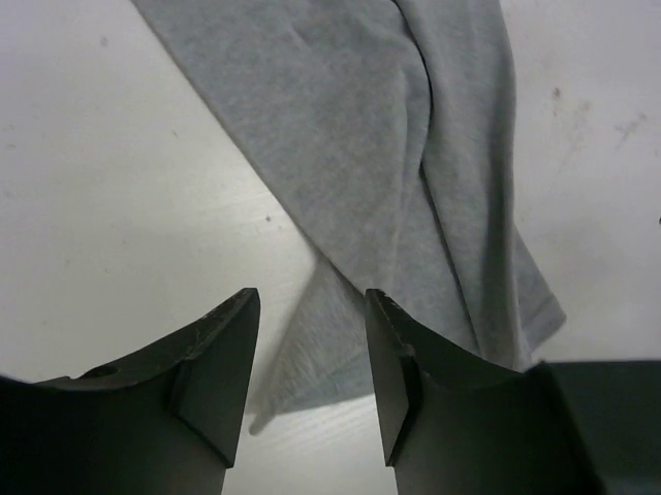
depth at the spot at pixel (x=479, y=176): 282 millimetres.
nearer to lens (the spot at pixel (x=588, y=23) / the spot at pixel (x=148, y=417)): The spot at pixel (x=148, y=417).
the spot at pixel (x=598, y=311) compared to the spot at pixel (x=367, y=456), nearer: The spot at pixel (x=367, y=456).
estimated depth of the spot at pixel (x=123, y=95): 228 millimetres.
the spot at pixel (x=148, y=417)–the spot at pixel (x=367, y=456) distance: 222 millimetres.
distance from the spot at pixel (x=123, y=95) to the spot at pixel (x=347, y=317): 182 millimetres.
